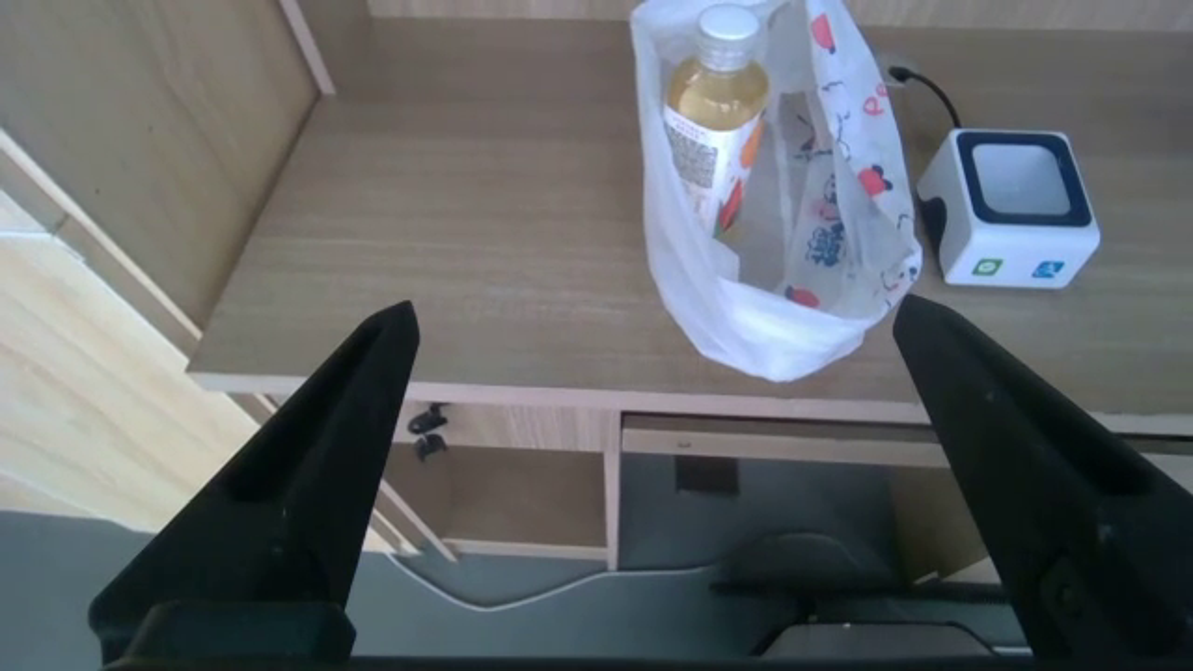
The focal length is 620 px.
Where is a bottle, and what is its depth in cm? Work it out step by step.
Position in the image: (718, 90)
Opposite edges: (663, 111), (761, 126)
Span in pixels = √((761 − 663)² + (126 − 111)²) = 99 px
Actual span ≈ 6.4 cm
Depth = focal length × actual span / span in pixels = 620 × 6.4 / 99 = 40.1 cm
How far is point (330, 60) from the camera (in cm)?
60.0
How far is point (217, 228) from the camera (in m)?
0.494
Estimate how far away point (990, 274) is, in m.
0.461
